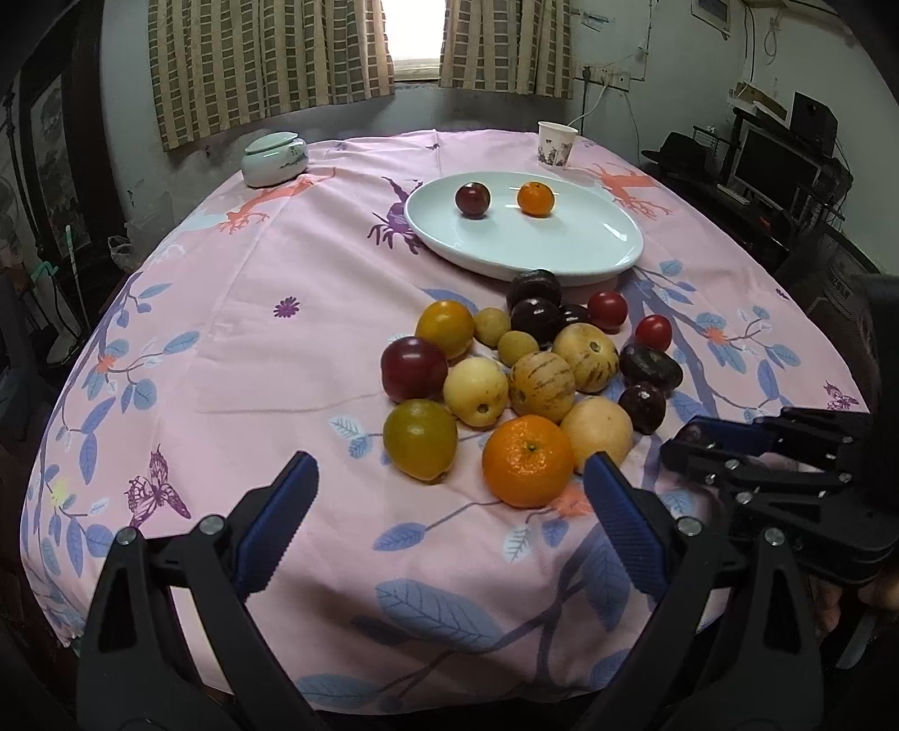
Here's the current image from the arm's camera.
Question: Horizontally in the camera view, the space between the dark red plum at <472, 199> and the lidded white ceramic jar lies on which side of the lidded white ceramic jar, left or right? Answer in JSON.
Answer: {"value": "right"}

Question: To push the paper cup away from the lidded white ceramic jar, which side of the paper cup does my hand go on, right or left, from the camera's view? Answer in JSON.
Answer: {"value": "left"}

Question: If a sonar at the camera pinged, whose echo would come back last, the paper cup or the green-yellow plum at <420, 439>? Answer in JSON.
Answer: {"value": "the paper cup"}

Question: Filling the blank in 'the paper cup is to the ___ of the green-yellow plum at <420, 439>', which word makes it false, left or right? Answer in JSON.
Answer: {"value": "left"}

